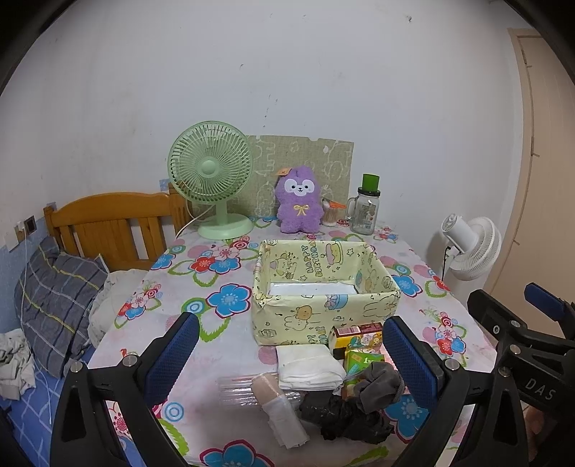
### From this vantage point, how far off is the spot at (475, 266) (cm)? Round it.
61 cm.

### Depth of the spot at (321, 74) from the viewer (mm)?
550 mm.

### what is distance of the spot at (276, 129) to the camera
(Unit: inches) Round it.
25 in.

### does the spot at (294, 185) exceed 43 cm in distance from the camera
Yes.

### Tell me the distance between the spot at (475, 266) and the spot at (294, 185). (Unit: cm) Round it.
73 cm.

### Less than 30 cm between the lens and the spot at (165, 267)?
No.

